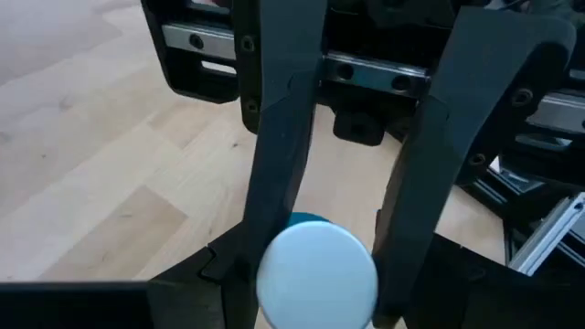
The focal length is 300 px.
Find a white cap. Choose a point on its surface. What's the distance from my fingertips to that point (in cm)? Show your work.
Where the fingertips would meet: pixel (322, 219), depth ≈ 11.0 cm
White cap: pixel (318, 273), depth ≈ 5.3 cm
Forward = object depth − fingertip depth = 5.3 − 11.0 = -5.7 cm
Right of the fingertips ≈ -0.6 cm
Down from the fingertips ≈ 0.0 cm
Straight-line distance = √(forward² + right² + down²) = √((-5.7)² + (-0.6)² + 0.0²) = 5.7 cm
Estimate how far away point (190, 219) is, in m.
0.253
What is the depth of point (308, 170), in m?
0.341
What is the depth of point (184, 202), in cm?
25.8
